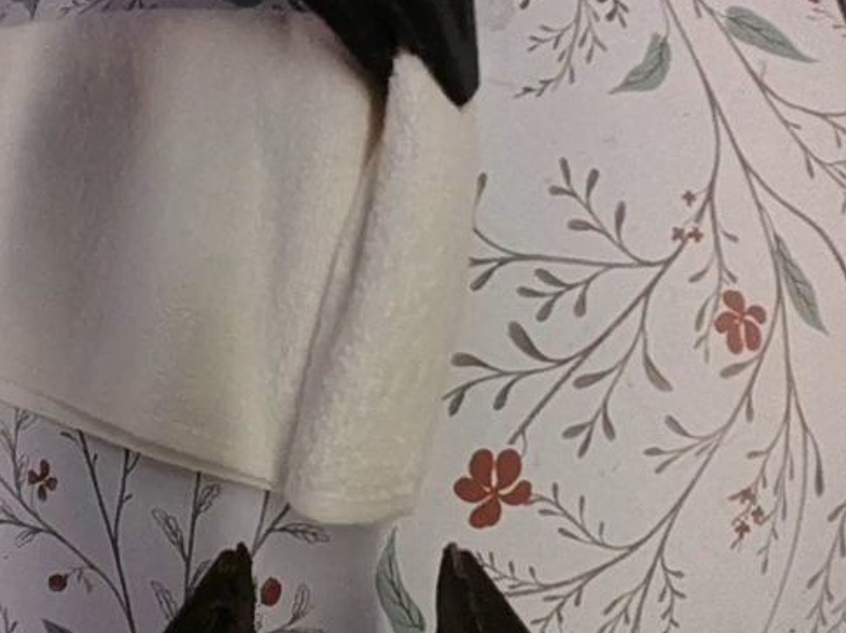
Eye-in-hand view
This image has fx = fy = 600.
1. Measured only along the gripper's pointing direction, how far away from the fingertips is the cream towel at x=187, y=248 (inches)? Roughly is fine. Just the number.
3
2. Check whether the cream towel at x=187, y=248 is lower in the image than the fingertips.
no
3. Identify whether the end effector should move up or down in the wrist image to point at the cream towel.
up
